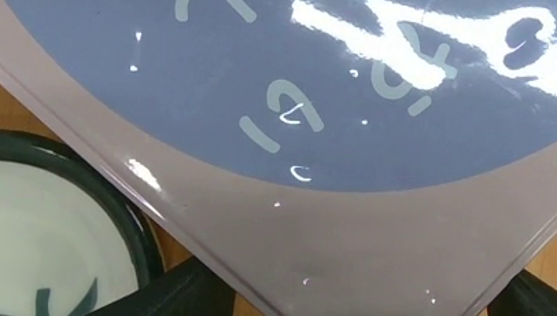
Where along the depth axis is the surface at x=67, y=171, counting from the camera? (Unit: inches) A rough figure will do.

approx. 7 inches

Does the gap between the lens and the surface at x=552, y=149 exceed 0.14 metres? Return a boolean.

false

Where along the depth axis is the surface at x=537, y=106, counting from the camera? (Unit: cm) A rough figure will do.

approx. 11 centimetres

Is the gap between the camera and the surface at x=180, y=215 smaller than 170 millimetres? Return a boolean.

true

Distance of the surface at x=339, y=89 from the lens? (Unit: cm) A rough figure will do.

approx. 11 centimetres

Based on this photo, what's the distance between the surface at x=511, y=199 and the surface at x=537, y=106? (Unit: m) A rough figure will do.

approx. 0.02 metres

